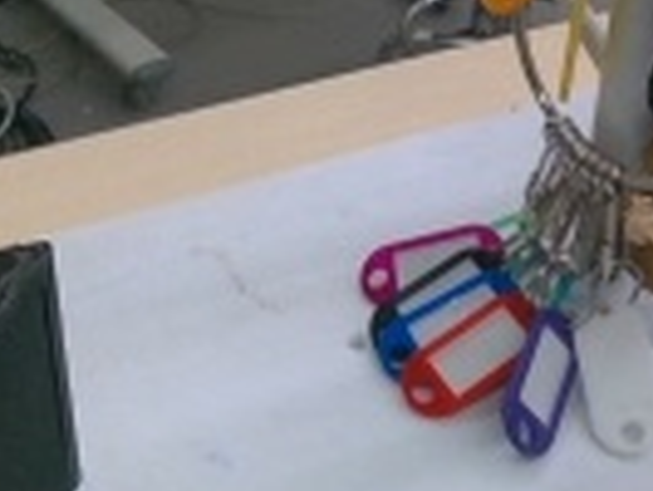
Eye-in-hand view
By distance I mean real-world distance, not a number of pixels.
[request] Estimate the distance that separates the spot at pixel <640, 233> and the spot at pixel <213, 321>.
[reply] About 13.5 centimeters.
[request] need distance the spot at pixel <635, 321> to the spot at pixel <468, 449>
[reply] About 6.6 centimeters.
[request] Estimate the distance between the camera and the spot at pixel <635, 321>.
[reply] About 31.6 centimeters.
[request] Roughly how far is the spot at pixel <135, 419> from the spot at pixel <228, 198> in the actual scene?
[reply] About 10.3 centimeters.
